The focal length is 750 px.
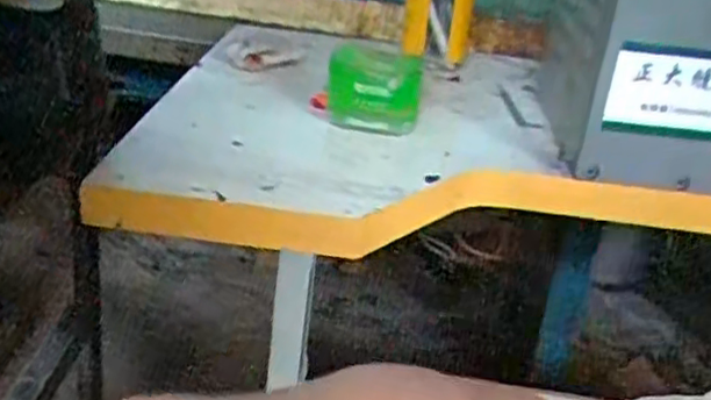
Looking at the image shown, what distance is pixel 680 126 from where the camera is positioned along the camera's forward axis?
2.143 ft

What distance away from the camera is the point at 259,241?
60.0 cm

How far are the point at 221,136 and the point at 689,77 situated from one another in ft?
1.346

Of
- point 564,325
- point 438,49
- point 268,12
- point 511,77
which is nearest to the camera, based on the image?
point 564,325

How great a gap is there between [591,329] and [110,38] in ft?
2.679

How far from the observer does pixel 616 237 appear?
729 mm

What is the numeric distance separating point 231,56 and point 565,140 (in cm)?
40.9

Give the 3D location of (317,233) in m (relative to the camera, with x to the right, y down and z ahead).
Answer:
(-0.030, 0.026, 0.588)

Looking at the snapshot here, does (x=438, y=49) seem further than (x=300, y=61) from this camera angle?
Yes

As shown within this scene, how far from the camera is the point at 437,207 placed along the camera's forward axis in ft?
2.119

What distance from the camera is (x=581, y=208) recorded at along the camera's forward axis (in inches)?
27.48

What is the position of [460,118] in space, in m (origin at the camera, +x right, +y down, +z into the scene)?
(0.111, -0.086, 0.793)

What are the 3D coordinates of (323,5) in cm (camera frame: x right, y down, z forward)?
(-5.2, -31.9, 123.1)

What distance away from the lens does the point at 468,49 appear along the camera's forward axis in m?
1.081

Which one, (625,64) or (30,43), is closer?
(625,64)

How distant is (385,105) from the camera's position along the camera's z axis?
2.378ft

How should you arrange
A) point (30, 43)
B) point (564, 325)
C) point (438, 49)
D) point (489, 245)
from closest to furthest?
point (30, 43) → point (489, 245) → point (564, 325) → point (438, 49)

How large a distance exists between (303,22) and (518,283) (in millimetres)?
692

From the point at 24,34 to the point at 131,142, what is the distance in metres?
0.144

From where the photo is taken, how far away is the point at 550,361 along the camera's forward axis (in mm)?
894

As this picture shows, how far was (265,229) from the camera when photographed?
59.2 centimetres

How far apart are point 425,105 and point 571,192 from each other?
19.3cm
